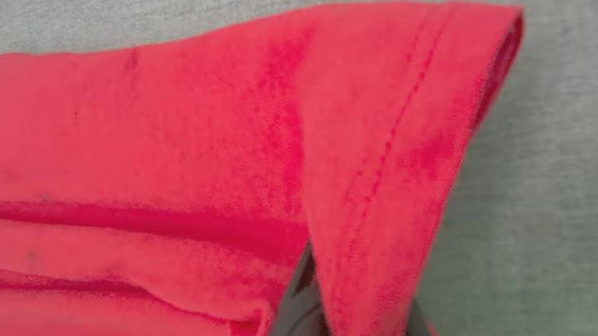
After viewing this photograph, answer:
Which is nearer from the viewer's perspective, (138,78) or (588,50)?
(588,50)

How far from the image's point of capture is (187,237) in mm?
145

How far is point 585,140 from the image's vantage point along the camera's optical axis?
0.096m

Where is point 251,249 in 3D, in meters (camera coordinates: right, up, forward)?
(-0.015, -0.026, 0.132)

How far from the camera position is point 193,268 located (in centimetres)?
13.5

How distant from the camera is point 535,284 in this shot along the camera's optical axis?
0.321 ft

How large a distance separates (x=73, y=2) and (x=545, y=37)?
181 millimetres

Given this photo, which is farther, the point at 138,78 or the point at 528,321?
the point at 138,78

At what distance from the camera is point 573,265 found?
0.094 meters

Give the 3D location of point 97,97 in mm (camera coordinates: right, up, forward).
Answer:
(-75, 26, 162)

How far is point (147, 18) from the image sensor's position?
0.534 ft

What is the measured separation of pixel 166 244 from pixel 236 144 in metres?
0.044

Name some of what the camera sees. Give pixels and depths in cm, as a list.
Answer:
- garment (144, 165): 15.1 cm

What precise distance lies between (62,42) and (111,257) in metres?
0.095

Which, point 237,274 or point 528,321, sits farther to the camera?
point 237,274

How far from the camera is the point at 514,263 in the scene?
0.100 meters

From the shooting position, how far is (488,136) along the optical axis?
106mm
